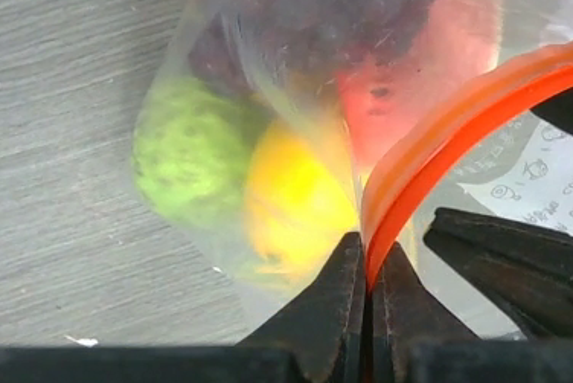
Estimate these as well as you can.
Query: Please report the distance between the fingertips and the lime-green ball at 185,145. (Unit: inches) Digits only.
Result: 9
Query: Is the orange-red zipper at 528,84 within 1 in of the gripper's line of approach?
Result: no
